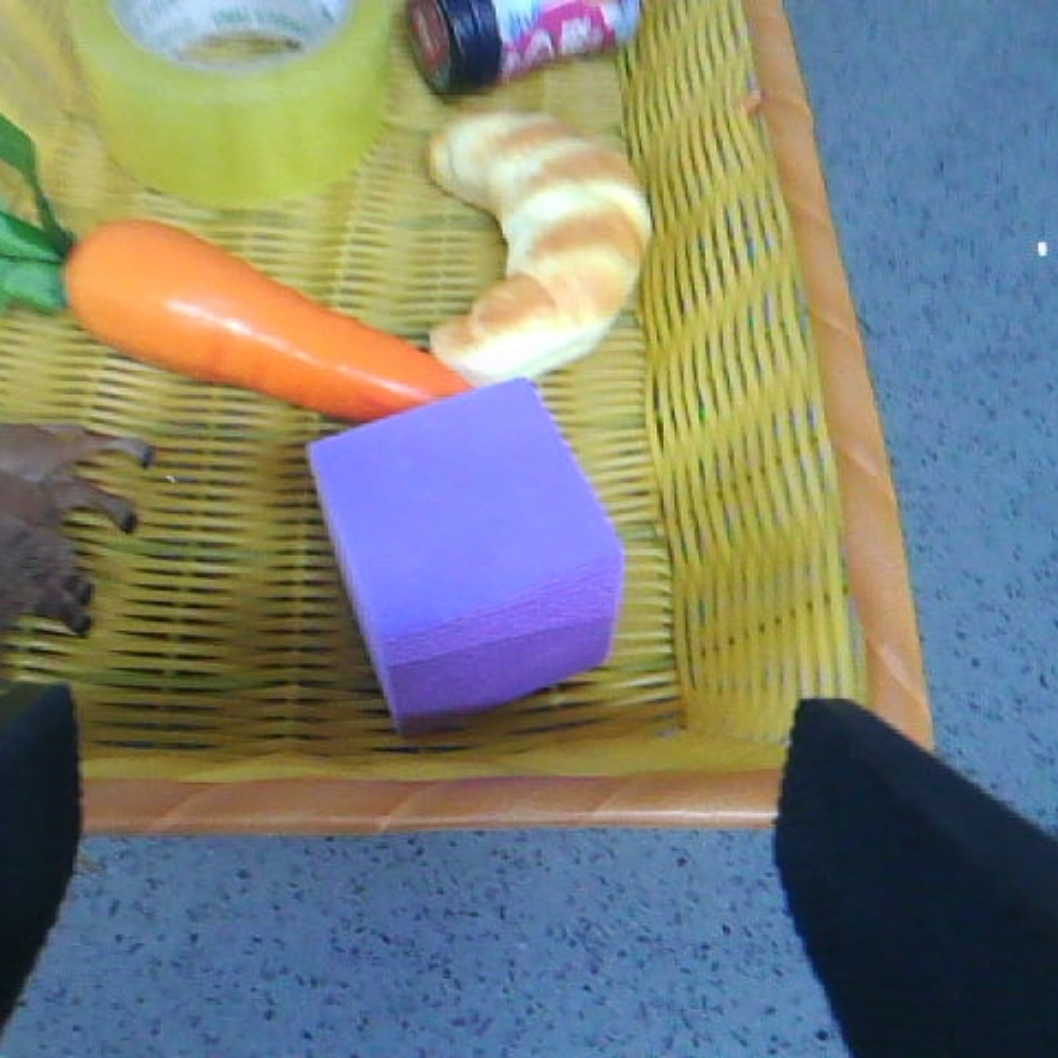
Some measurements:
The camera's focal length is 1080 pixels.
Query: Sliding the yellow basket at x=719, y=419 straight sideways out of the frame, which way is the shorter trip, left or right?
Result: right
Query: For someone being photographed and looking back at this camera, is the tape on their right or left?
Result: right
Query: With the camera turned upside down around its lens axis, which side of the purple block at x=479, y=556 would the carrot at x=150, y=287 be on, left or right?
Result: right
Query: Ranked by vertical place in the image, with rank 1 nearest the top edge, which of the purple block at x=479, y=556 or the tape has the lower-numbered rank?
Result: the tape
